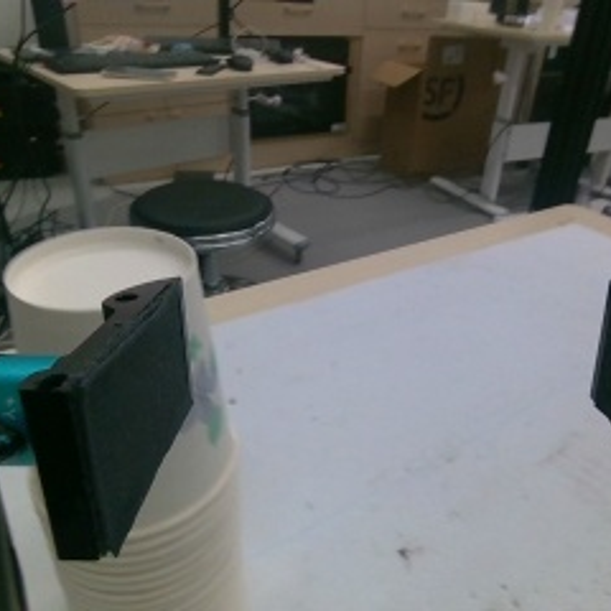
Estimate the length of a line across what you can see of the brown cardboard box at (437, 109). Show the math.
Actual span ≈ 61.8 cm
Edge pixels: (437, 36), (437, 171)
Span in the image = 171 - 36 = 135 px
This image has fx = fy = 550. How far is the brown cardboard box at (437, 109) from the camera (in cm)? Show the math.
Depth = focal length * actual span / span in the image = 550 * 61.8 / 135 = 251.8 cm
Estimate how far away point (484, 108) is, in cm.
272.2
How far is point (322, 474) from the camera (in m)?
0.33
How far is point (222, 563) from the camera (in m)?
0.22
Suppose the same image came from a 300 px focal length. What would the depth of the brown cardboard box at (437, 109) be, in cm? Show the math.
Depth = focal length * actual span / span in the image = 300 * 61.8 / 135 = 137.3 cm
